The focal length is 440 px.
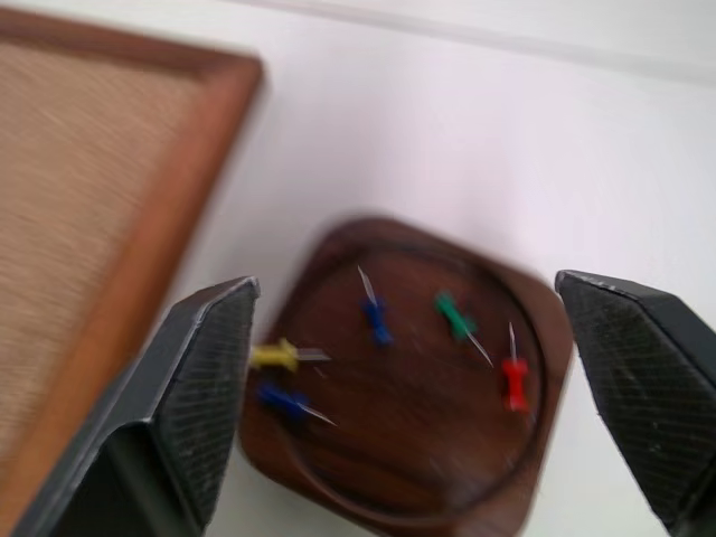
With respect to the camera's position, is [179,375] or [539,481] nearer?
[179,375]

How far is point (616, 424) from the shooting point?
0.079m

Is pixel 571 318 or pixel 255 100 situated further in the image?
pixel 255 100

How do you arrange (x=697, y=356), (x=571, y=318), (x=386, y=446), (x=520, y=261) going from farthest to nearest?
1. (x=520, y=261)
2. (x=386, y=446)
3. (x=571, y=318)
4. (x=697, y=356)

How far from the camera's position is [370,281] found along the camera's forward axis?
0.513ft

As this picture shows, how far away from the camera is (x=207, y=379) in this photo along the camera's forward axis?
0.232 feet

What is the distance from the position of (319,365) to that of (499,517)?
69 mm

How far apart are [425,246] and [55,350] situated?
13.0cm

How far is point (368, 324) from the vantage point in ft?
0.493

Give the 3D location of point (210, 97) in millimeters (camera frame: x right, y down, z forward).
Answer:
(-61, -74, 189)

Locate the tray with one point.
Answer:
(420,477)

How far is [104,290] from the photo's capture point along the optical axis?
0.498 ft

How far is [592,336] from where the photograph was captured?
0.088 metres

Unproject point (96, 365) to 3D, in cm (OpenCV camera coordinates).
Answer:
(-8.0, 3.0, 13.7)

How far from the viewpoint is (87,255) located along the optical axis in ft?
0.516

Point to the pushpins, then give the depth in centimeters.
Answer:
[512,382], 14.2 centimeters

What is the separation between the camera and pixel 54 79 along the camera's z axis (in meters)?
0.194

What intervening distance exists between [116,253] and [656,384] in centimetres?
16.2

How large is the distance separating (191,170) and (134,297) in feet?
0.176
